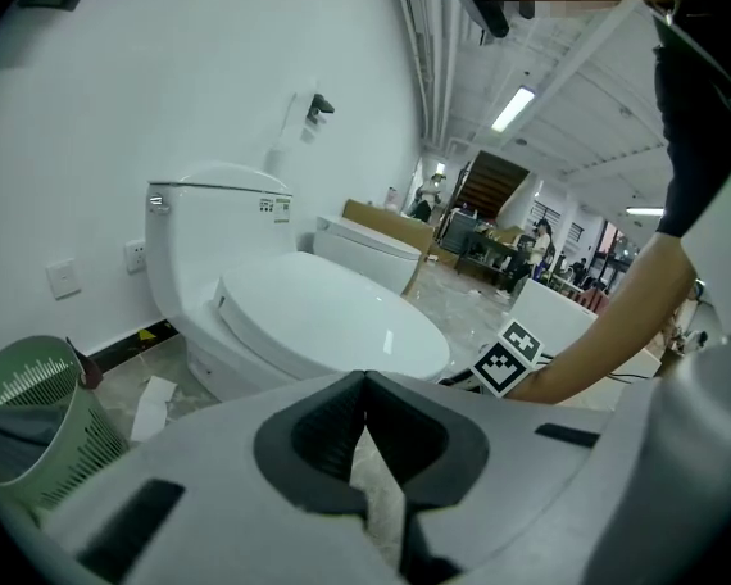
How far into the scene is the point at <258, 199>, counting from the camera (inches)? Number only.
17.1
I'd like the distance from the camera to the point at <277, 146>. (Unit: inches) Number only.
27.7
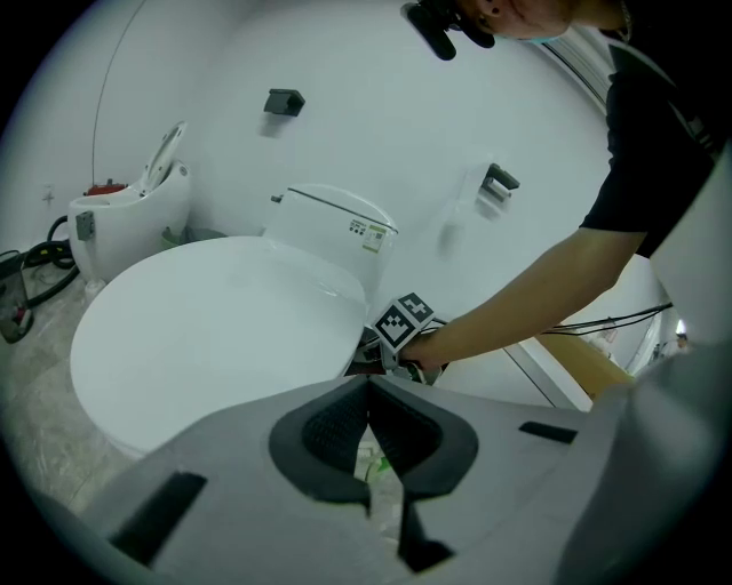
How far into the scene is the point at <462, 347>, counting from the camera (inches)? Number only.
9.0
I'd like the distance from the camera to the point at <289, 237>. (Unit: inches) Number only.
19.0
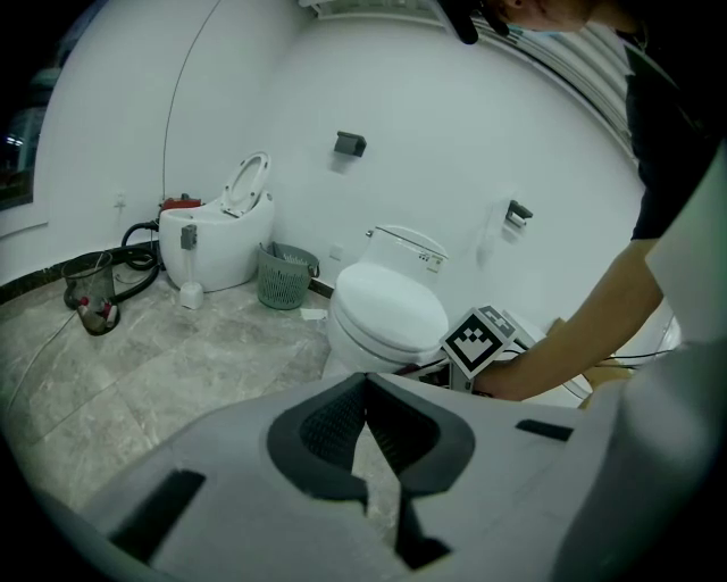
How far into the scene is the point at <316, 190>, counting from the camera (inches)? Number only.
42.3
I'd like the distance from the camera to the point at <506, 346>. (Unit: inches) Number only.
6.1
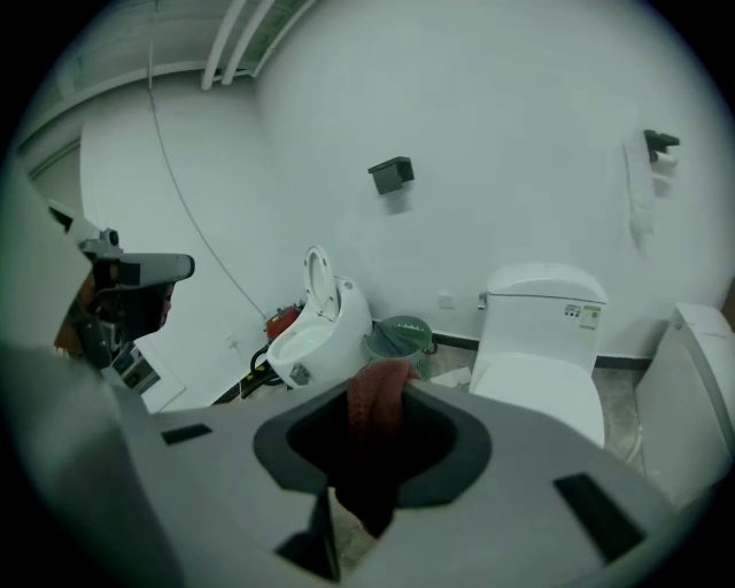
How far into the scene is the point at <277, 343>, counting from the camera (inches)? Number only.
37.1
I'd like the distance from the camera to the point at <247, 392>. (Unit: inches) Number only.
41.7
